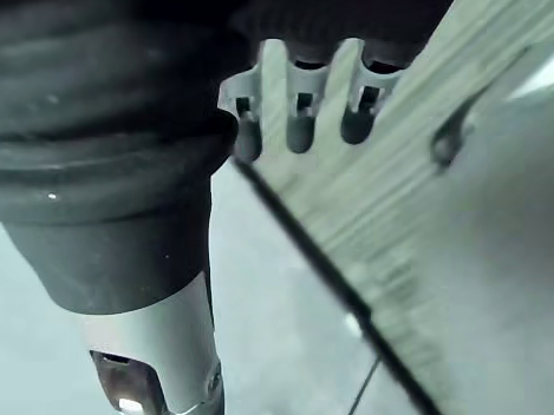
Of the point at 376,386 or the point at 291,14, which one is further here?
the point at 376,386

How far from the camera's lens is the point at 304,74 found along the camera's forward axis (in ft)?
0.447

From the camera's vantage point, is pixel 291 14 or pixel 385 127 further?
pixel 385 127

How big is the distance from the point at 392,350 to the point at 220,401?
620 mm

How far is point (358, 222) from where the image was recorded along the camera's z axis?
635 mm

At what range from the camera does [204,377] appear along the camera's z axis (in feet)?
0.266

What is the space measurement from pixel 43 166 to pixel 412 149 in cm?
59.3

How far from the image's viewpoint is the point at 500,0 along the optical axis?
1.557 feet

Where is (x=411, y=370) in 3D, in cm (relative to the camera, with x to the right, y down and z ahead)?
(24.5, 29.7, 63.9)

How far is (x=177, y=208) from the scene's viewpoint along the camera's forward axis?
61 mm

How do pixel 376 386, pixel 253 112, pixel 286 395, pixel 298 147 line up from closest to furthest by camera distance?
pixel 253 112
pixel 298 147
pixel 286 395
pixel 376 386

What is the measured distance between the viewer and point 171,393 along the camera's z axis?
77 mm

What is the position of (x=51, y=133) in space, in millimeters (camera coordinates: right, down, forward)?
(-29, -10, 47)

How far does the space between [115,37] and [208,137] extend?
0.022 meters

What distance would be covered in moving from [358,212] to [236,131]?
1.913ft

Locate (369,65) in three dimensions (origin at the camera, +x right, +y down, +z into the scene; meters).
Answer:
(0.033, -0.051, 0.125)

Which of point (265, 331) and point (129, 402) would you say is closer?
point (129, 402)

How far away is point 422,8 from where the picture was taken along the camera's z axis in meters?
0.076

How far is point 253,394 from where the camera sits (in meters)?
0.426

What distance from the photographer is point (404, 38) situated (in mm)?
86

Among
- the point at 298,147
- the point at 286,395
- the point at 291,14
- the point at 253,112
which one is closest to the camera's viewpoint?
the point at 291,14

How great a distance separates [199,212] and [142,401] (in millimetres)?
43

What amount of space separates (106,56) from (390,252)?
0.628 metres
